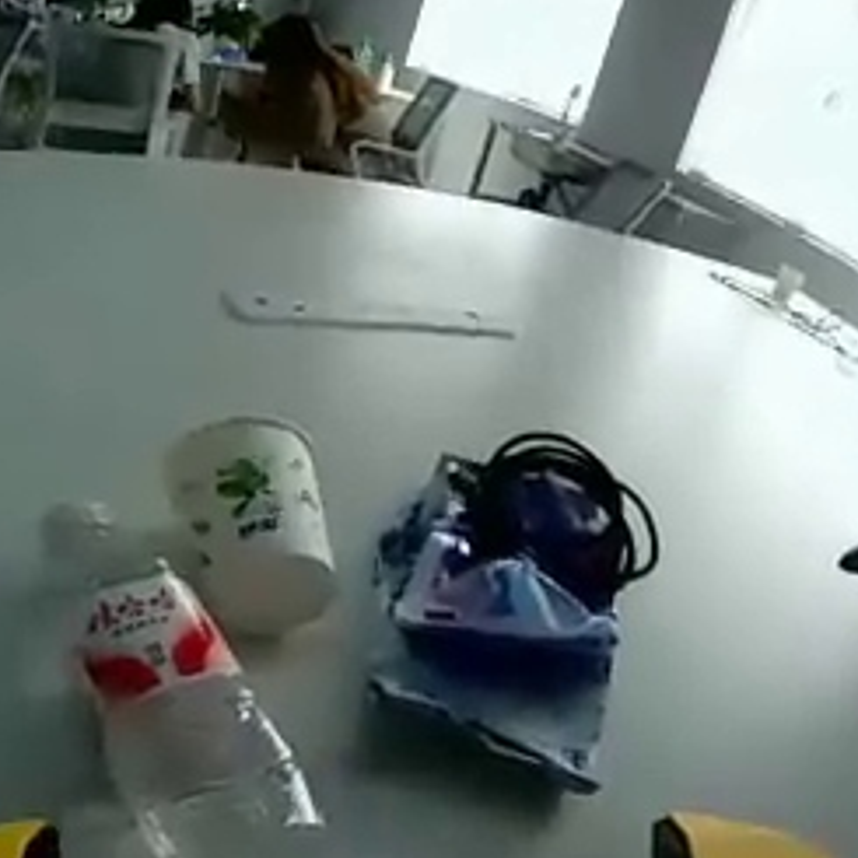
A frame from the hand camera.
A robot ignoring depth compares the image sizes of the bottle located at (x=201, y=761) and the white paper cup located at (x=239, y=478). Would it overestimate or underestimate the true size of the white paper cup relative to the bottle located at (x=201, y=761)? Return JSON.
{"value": "underestimate"}
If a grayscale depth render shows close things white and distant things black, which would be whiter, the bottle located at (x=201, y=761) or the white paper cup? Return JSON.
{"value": "the bottle"}
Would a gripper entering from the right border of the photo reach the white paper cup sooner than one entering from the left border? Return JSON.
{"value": "no"}
